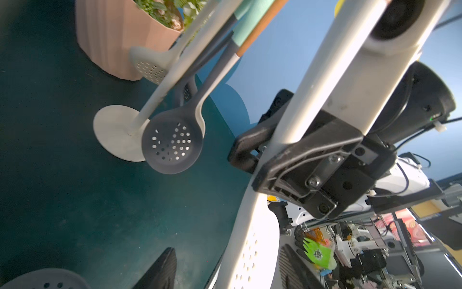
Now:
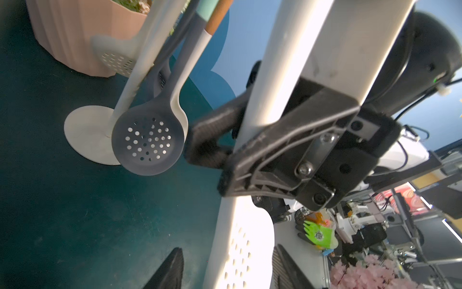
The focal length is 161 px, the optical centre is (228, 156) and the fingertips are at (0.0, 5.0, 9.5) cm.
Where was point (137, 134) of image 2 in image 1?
[163, 135]
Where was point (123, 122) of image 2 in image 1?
[153, 124]
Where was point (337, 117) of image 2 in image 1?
[344, 143]
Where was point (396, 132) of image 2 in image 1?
[391, 160]
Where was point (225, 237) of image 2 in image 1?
[244, 229]
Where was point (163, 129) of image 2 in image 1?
[185, 133]
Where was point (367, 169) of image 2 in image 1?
[365, 188]
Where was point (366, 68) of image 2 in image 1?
[371, 106]
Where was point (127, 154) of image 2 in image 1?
[151, 153]
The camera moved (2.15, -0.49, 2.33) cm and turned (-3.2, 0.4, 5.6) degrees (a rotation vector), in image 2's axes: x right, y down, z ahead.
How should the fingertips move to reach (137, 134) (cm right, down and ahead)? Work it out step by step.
Match in image 1: (163, 135)
Lens distortion: small
Without the rotation = (163, 135) rotated by (3.2, -0.4, -5.6) degrees = (159, 132)
Shift in x = 159 − 137 = 22 px
Pixels from centre = 159 − 228 = -69 px
Depth = (focal length × move right − pixels from centre × move ahead) / shift = (161 × 2.15 − (-69) × 2.33) / 22 = (346.15 − (-160.77)) / 22 = 506.92 / 22 = 23.0 cm
Right of the camera ≈ -12.9 cm
Down from the camera ≈ -3.0 cm
Offset = (right, down, depth) − fingertips = (-12.9, -3.0, 23.0) − (0.0, 5.0, 9.5) = (-12.9, -8.0, 13.5) cm
Between the fingers? no
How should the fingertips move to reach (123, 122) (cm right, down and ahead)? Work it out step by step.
Match in image 1: (153, 124)
Lens distortion: small
Without the rotation = (153, 124) rotated by (3.2, -0.4, -5.6) degrees = (148, 122)
Shift in x = 148 − 123 = 25 px
Pixels from centre = 148 − 228 = -80 px
Depth = (focal length × move right − pixels from centre × move ahead) / shift = (161 × 2.15 − (-80) × 2.33) / 25 = (346.15 − (-186.4)) / 25 = 532.55 / 25 = 21.3 cm
Right of the camera ≈ -13.8 cm
Down from the camera ≈ -4.2 cm
Offset = (right, down, depth) − fingertips = (-13.8, -4.2, 21.3) − (0.0, 5.0, 9.5) = (-13.8, -9.2, 11.8) cm
Between the fingers? no
